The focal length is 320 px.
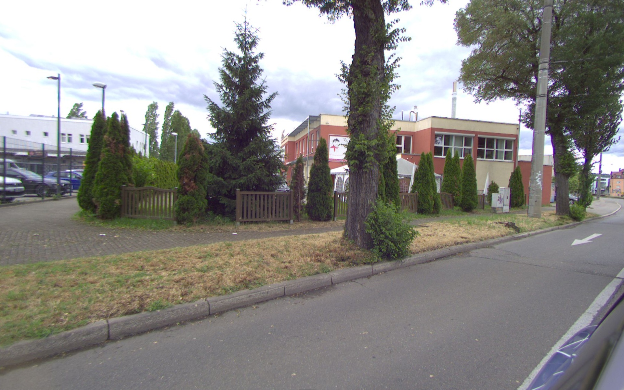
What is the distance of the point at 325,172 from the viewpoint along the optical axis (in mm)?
11858

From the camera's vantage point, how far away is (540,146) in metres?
15.8

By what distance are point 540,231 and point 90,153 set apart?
54.4ft

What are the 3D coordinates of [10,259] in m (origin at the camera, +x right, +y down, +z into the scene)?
(-5.08, 1.12, 5.51)

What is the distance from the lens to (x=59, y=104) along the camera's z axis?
642 inches

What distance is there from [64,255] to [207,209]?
5.80 m

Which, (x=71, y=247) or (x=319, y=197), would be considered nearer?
(x=71, y=247)

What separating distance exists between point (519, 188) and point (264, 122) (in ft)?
70.3

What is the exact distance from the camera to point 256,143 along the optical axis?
1137cm

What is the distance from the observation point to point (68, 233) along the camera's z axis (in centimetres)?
800

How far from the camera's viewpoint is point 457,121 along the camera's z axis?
26797 mm

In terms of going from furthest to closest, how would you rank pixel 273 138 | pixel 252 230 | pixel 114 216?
pixel 273 138
pixel 114 216
pixel 252 230

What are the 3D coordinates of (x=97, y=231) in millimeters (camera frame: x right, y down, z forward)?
(-5440, 1005, 8368)

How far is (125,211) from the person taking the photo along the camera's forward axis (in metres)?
10.1

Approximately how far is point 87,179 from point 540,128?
64.0 feet

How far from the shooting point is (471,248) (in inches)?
336

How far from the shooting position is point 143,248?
6478 mm

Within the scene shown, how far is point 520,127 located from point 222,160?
1095 inches

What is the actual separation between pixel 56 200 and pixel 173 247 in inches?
511

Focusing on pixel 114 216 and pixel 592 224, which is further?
pixel 592 224

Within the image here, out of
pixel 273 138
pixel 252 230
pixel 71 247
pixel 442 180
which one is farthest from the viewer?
pixel 442 180

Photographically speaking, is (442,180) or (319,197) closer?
(319,197)

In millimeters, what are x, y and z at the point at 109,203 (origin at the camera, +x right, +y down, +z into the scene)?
(-6094, 358, 9916)
